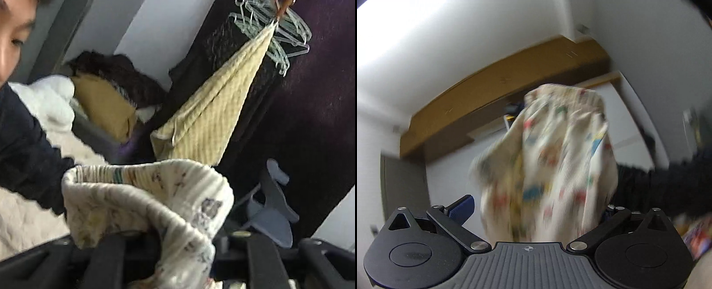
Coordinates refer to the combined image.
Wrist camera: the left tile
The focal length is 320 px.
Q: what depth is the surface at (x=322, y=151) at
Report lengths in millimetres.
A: 2252 millimetres
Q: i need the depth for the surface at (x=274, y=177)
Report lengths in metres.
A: 1.855 metres
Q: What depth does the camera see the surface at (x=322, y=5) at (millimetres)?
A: 1933 millimetres
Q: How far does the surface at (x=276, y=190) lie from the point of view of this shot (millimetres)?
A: 1789 millimetres
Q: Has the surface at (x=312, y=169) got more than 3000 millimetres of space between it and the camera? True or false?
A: false
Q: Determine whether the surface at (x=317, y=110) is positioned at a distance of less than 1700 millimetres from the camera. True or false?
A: false
